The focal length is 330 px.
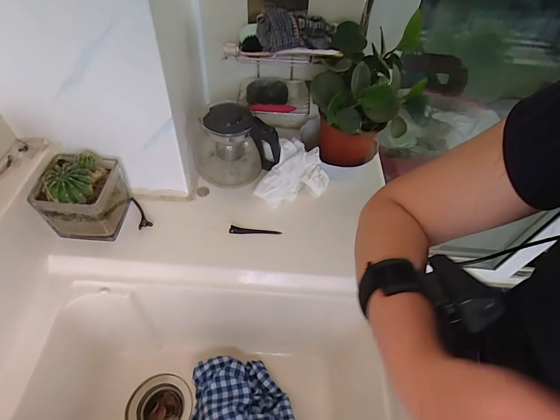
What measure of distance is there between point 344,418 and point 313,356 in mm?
108

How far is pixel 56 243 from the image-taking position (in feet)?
1.675

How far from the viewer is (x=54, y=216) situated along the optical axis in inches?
18.47

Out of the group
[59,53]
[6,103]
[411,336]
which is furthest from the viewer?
[6,103]

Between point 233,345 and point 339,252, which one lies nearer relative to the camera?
point 233,345

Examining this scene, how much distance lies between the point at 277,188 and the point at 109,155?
10.68 inches

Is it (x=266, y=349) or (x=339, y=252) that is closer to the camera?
(x=266, y=349)

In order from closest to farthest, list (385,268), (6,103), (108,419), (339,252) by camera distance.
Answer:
(385,268)
(6,103)
(108,419)
(339,252)

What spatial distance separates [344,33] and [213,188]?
1.095 ft

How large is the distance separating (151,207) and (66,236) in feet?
0.431

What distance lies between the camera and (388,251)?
0.945ft

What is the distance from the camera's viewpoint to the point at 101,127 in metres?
0.482

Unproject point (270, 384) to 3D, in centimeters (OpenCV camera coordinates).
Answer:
(-1.7, 30.9, 59.5)

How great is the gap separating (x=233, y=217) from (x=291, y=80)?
0.920 ft

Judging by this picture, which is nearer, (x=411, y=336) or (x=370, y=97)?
(x=411, y=336)

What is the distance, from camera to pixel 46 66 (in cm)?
42.1

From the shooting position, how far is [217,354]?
0.640 m

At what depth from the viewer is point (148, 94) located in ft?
1.440

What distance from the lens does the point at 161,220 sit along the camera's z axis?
57.1cm

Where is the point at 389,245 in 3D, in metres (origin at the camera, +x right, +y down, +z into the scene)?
(0.094, 0.031, 0.289)

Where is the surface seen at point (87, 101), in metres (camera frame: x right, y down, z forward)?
(-0.259, -0.146, 0.450)

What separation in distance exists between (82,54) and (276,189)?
1.087 feet

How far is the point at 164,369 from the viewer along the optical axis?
0.620 metres
